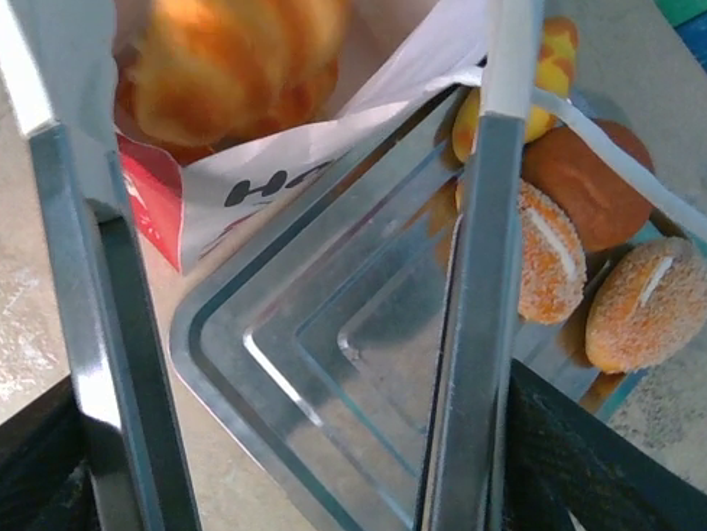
how far away is the round bun near [655, 298] from the camera in this shot
Answer:
around 37.1 centimetres
Can you estimate how long the round bun near [655, 298] is?
Answer:
around 10.5 centimetres
Tell me the distance from the camera to the tray near [305, 342].
Answer:
around 36.9 centimetres
